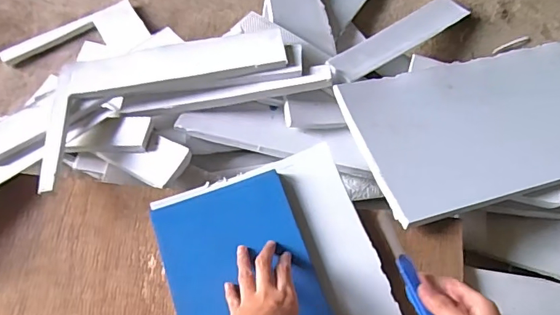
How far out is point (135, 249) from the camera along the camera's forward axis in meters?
0.557

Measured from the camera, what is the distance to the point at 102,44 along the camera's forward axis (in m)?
0.812

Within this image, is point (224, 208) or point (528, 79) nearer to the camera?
point (224, 208)

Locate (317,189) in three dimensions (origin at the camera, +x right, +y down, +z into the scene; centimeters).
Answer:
(4.6, 3.9, 55.0)

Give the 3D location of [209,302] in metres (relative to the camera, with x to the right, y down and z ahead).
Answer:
(-0.072, 0.154, 0.501)

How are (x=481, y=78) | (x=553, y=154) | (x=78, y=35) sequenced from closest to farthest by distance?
1. (x=553, y=154)
2. (x=481, y=78)
3. (x=78, y=35)

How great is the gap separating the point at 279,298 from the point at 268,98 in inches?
12.24

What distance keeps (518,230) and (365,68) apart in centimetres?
29.8

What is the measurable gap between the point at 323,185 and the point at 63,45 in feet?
1.758

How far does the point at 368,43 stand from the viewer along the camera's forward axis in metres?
0.692

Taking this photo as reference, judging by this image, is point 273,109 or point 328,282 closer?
point 328,282

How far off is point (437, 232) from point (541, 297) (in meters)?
0.137

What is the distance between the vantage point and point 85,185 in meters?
0.597

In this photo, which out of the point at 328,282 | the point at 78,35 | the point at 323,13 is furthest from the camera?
the point at 78,35

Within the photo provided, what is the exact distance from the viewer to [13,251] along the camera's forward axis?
0.568 m

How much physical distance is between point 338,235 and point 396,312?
0.342ft

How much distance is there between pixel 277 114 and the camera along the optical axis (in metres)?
0.659

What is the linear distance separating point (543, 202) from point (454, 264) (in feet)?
0.511

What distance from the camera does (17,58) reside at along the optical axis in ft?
2.670

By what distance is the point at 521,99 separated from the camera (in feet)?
2.118

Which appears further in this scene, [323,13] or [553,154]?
[323,13]

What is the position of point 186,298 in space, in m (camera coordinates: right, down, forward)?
(-0.097, 0.150, 0.505)

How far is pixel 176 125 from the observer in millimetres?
641
